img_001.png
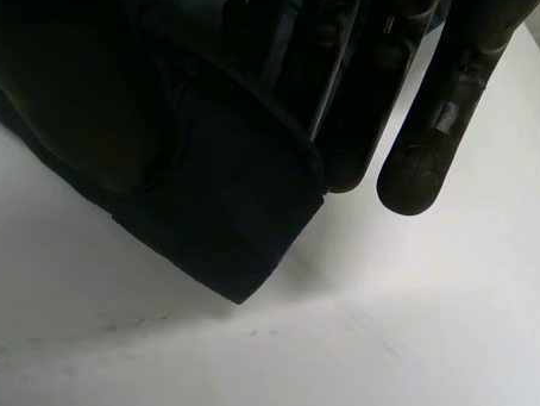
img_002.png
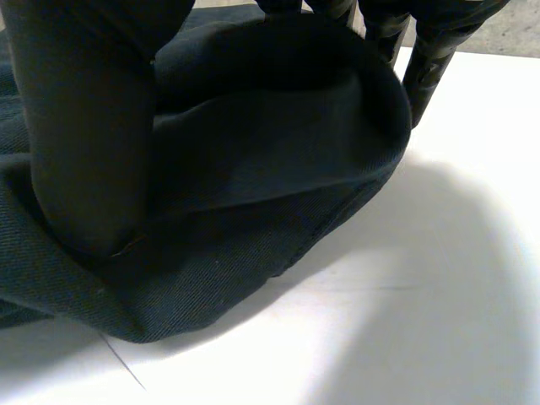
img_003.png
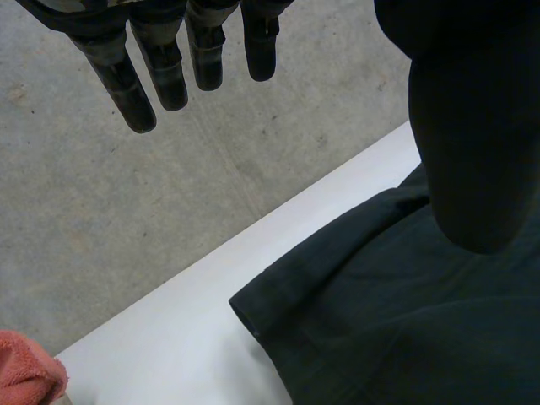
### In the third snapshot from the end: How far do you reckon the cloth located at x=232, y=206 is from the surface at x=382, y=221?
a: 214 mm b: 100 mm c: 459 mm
b

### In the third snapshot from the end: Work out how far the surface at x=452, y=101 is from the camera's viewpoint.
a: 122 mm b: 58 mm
a

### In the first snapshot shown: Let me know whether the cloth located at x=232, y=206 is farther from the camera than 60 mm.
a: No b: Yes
b

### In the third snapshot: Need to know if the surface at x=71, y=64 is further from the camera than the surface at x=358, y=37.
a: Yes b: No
b

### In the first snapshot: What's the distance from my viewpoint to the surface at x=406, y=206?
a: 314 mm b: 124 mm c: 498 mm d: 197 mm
b

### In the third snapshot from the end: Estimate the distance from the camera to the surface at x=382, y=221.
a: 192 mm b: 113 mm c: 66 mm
a

